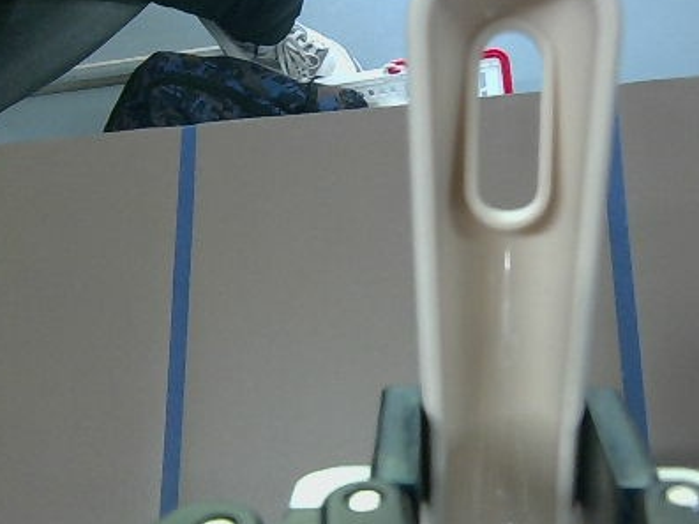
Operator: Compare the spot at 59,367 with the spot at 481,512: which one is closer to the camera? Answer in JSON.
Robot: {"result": "spot at 481,512"}
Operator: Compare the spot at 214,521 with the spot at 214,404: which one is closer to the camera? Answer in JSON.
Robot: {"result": "spot at 214,521"}
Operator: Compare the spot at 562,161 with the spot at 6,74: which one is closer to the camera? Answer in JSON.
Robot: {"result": "spot at 562,161"}
